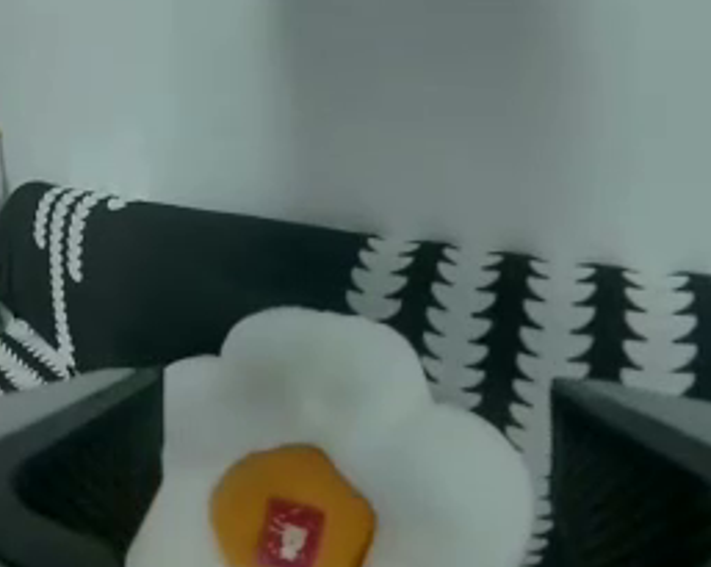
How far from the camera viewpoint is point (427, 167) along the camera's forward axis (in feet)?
1.05

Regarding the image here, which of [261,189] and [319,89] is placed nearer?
[319,89]

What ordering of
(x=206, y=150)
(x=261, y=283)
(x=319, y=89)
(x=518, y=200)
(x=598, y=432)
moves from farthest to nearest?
(x=206, y=150)
(x=261, y=283)
(x=319, y=89)
(x=518, y=200)
(x=598, y=432)

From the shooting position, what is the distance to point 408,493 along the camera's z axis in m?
0.27

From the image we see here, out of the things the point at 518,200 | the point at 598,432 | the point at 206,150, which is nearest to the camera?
the point at 598,432

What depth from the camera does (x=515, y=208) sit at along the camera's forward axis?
11.87 inches

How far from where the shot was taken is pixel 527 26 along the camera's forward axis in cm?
23.9

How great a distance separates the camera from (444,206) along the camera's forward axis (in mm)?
327

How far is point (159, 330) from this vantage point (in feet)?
1.50

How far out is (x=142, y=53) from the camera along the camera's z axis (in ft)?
1.36

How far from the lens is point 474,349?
298 mm

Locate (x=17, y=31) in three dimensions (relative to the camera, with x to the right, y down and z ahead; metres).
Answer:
(-0.620, -0.415, 0.541)

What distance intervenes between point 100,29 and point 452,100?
0.48m

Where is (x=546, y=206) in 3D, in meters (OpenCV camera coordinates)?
(0.142, -0.053, 0.291)

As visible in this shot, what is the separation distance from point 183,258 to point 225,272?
6.3 centimetres

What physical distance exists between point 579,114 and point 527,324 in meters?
0.15

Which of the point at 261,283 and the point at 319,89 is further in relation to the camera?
the point at 261,283

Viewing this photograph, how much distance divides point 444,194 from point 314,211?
0.420ft

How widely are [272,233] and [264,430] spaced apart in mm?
172

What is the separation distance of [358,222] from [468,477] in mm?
220

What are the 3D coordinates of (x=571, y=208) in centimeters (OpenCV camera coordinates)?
(15.8, -4.9, 28.4)

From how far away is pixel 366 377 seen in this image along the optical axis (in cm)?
28.5

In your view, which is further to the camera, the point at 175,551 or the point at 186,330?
the point at 186,330
